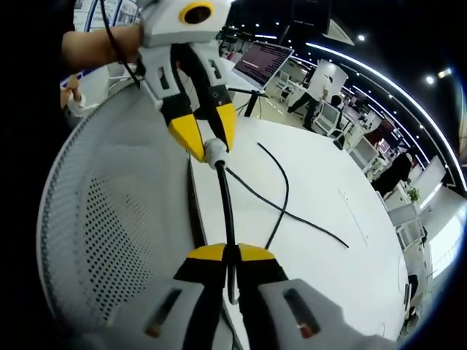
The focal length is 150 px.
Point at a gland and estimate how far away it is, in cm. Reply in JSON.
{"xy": [214, 152], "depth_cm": 13.0}
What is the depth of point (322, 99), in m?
2.756
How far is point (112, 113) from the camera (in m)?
0.122
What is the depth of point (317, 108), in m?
3.005
